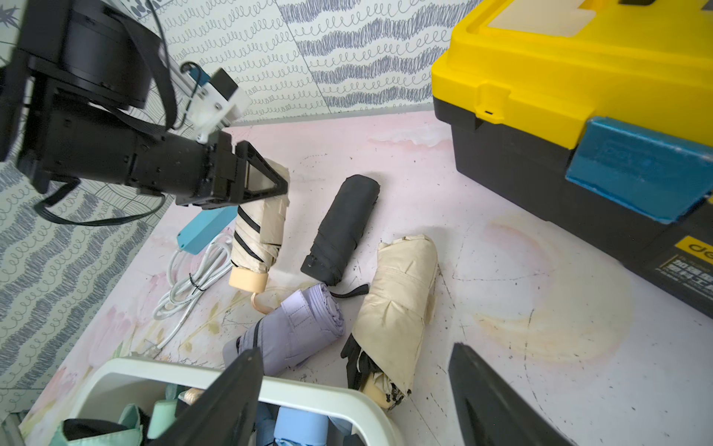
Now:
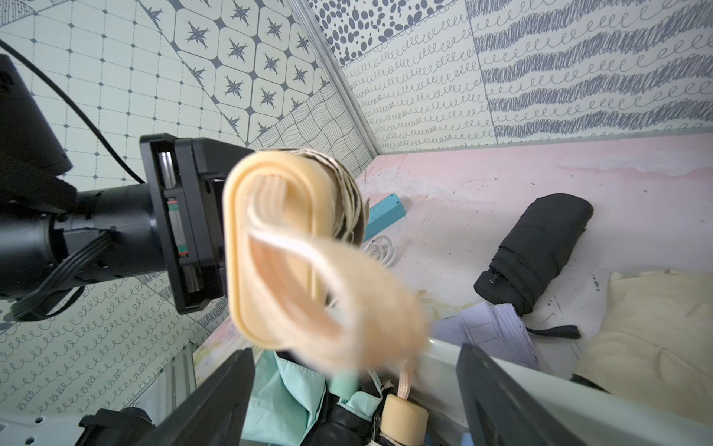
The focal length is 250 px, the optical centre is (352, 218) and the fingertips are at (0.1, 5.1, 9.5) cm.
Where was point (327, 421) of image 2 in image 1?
out of view
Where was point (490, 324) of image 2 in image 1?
[303, 307]
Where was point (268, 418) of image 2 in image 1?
out of view
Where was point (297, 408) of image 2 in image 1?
out of view
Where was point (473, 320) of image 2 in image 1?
[291, 307]
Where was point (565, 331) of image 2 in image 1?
[360, 290]
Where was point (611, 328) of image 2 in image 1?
[370, 291]
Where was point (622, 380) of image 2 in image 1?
[366, 333]
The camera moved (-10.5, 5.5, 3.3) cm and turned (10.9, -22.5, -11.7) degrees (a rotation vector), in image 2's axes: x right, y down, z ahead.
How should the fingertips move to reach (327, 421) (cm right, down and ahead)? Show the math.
Same point in image 1: out of view, so can't triangulate
Depth by eye ≈ 18.9 cm
Right of the camera ≈ -1.9 cm
Down from the camera ≈ 14.4 cm
From the fingertips = (right, down, depth) - fingertips = (-1.9, 14.4, 18.9) - (0.1, 5.1, 9.5) = (-2.0, 9.3, 9.4) cm
Between the fingers? no
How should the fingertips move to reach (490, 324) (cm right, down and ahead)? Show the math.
Same point in image 1: (303, 307)
Lens distortion: small
Corrected for the turn = (303, 307) rotated by (-10.9, 22.5, 11.7) degrees = (378, 361)
Disparity in x = 378 - 490 = -112 px
Pixels from centre = 378 - 352 = 26 px
Depth = (focal length · move right - pixels from centre · move ahead) / disparity = (250 · (-10.5) - 26 · 3.3) / (-112) = (-2625 - 85.8) / (-112) = -2710.8 / (-112) = 24.2 cm
Right of the camera ≈ 13.3 cm
Down from the camera ≈ 9.6 cm
From the fingertips = (right, down, depth) - fingertips = (13.3, 9.6, 24.2) - (0.1, 5.1, 9.5) = (13.2, 4.5, 14.7) cm
Between the fingers? no
